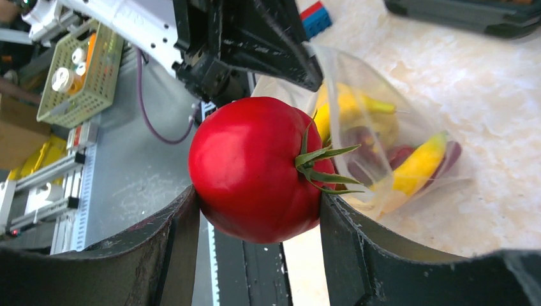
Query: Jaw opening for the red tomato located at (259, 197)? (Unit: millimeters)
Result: About 49 millimetres.
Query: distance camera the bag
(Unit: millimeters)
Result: About 290 millimetres.
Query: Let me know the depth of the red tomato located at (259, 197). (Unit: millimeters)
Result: About 121 millimetres.
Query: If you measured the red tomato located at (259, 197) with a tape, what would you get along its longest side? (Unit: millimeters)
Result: About 71 millimetres.
